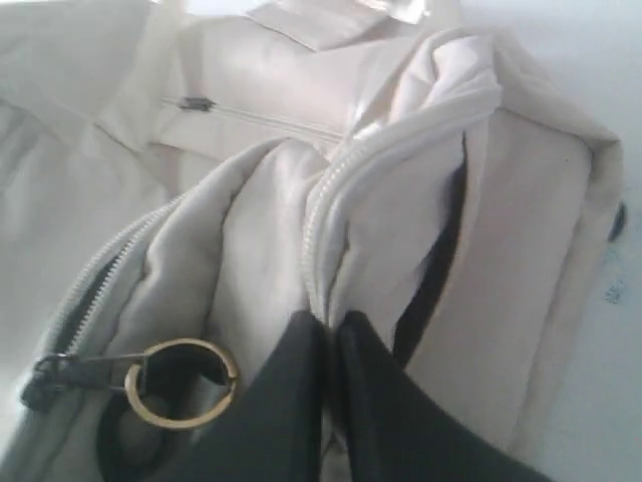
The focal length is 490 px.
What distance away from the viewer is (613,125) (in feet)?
0.826

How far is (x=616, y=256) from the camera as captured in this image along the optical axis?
0.760 feet

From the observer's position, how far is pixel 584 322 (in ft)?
0.749

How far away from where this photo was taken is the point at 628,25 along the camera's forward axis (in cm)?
26.7

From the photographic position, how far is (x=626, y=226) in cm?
23.4

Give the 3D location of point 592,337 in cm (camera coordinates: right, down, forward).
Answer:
(12.3, 5.4, 22.5)

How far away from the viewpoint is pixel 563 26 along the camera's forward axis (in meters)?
0.285

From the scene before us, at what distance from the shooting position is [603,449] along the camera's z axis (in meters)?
0.211

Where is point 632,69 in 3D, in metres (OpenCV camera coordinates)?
(0.161, -0.077, 0.258)

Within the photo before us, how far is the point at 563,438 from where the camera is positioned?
0.219 m

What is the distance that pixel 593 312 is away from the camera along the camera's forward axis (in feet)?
0.749
